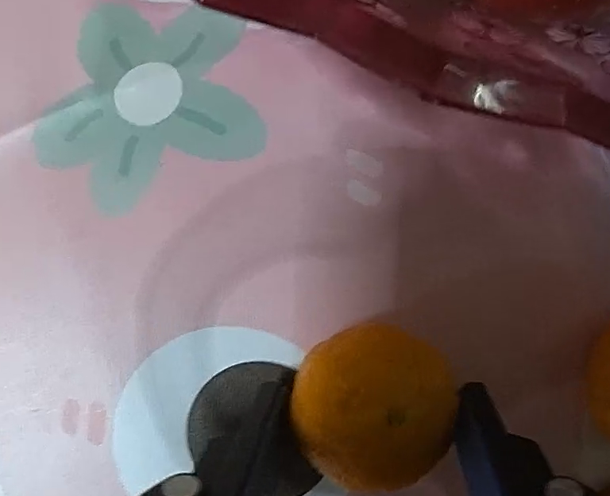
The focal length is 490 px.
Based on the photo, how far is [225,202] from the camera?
0.441 feet

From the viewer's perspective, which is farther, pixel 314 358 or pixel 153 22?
pixel 153 22

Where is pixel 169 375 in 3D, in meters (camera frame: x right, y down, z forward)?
(-0.037, 0.034, 0.127)

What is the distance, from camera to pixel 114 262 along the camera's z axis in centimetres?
13.0

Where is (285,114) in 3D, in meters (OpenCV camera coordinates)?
(-0.006, -0.039, 0.139)

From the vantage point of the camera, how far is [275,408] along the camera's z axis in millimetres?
110

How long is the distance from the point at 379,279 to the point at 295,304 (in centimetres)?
2.4

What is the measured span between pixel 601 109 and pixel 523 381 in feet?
0.297

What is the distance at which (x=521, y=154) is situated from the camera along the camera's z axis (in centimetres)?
14.3

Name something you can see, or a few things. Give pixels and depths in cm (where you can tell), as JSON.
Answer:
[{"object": "pink scalloped plate", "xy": [526, 68]}, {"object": "small orange", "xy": [372, 406], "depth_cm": 10.0}]

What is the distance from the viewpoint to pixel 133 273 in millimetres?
130

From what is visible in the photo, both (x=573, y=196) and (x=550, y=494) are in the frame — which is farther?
(x=573, y=196)

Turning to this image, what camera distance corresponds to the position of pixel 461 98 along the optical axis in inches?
2.68

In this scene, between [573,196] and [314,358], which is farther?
[573,196]

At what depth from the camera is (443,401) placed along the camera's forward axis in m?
0.104

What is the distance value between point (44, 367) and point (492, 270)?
134mm

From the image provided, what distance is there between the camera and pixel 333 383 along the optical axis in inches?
4.11

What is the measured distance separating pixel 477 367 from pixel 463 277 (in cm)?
2.7
